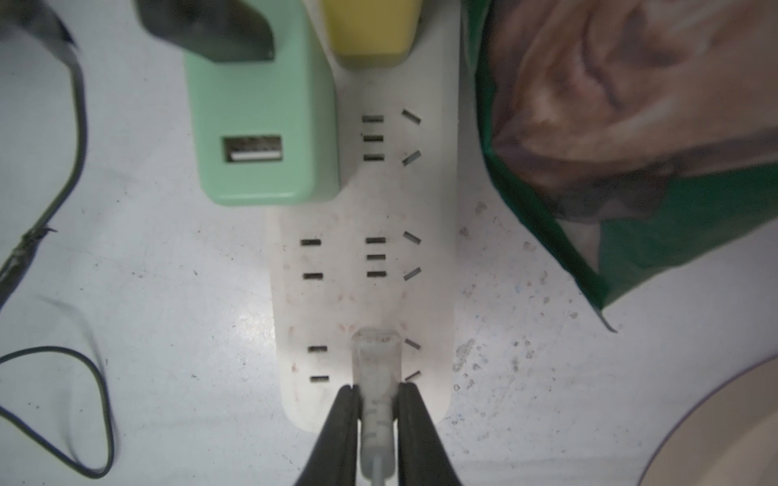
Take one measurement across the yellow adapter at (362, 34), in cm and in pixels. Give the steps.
Physical size ≈ 2.7 cm
Opposite edges: (326, 34), (416, 34)
Apparent size = 416 - 326 = 90 px
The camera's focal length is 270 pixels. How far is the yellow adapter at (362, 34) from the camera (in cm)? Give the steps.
Distance = focal length × physical size / apparent size = 270 × 2.7 / 90 = 8.1 cm
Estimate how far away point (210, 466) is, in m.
0.15
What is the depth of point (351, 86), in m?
0.10
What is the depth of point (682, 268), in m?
0.14
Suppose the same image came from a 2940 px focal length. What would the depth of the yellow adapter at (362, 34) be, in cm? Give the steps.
Distance = focal length × physical size / apparent size = 2940 × 2.7 / 90 = 88.2 cm
